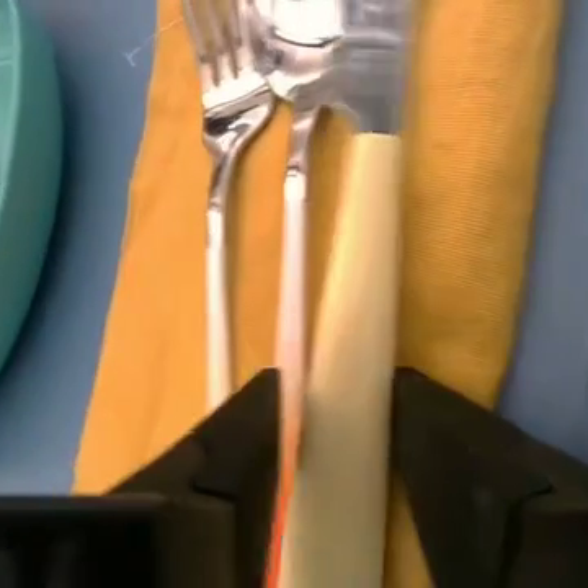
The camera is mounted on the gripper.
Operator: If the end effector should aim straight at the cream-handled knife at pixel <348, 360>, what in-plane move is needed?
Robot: Right: 0.1 cm, up: 1.3 cm.
